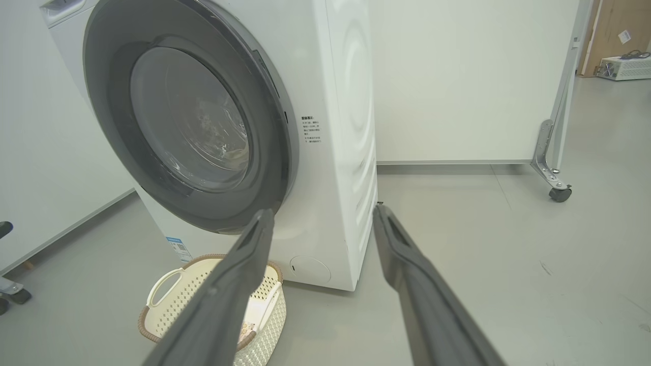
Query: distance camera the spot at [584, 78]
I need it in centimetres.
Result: around 220.6 centimetres
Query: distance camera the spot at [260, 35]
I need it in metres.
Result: around 0.374 metres
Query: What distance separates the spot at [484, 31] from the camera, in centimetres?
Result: around 81.8 centimetres
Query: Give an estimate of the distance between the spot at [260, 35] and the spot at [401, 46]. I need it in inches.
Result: around 27.3 inches
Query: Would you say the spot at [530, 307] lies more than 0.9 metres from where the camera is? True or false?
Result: false
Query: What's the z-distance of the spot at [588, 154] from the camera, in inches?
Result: around 42.7 inches
